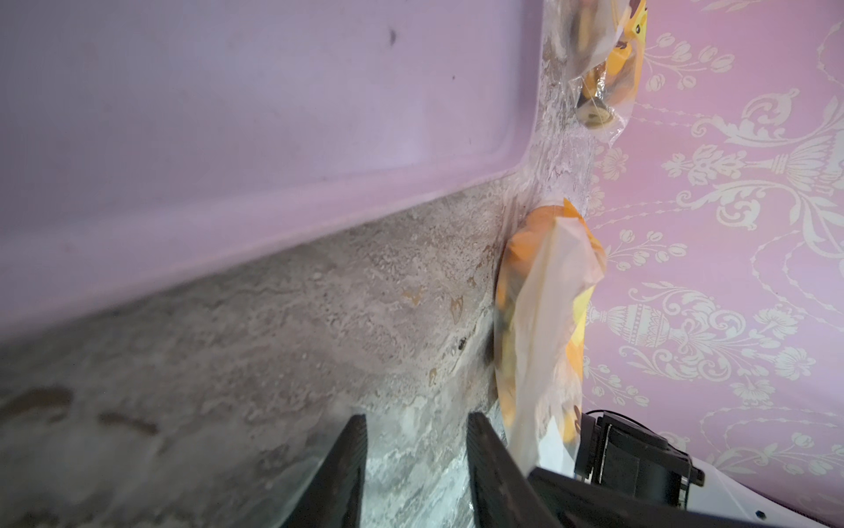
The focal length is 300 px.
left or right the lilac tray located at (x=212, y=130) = Left.
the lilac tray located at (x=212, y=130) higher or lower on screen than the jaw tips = Higher.
